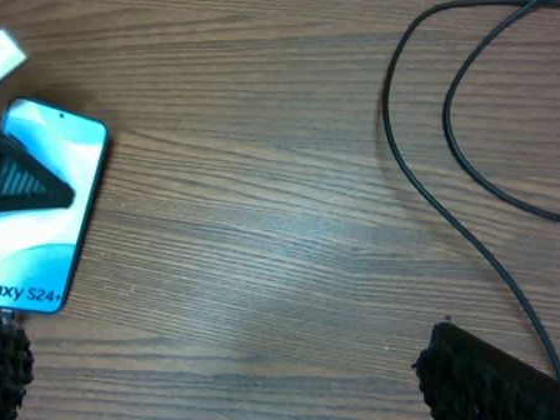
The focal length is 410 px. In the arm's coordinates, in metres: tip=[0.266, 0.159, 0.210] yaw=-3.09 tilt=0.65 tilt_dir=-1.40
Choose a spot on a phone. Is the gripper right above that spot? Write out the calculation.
Phone: at (24, 244)
Spot straight below the gripper: (260, 300)
Gap right in the picture ≈ -0.180 m
Gap up in the picture ≈ 0.041 m
Picture right, in the arm's axes = (cos(yaw), sin(yaw)) = (cos(-3.09), sin(-3.09)) = (-0.999, -0.052)
Picture up, in the arm's axes = (-sin(yaw), cos(yaw)) = (0.052, -0.999)
Move = gap right · picture right + gap up · picture up = -0.180 · (-0.999, -0.052) + 0.041 · (0.052, -0.999) = (0.182, -0.032) m
Goal = tip + move = (0.266, 0.159) + (0.182, -0.032) = (0.448, 0.127) m
Distance to move = √(0.182² + (-0.032)²) = 0.185 m
Lined up (within 0.02 m)? 0.185 ≥ 0.02, so no
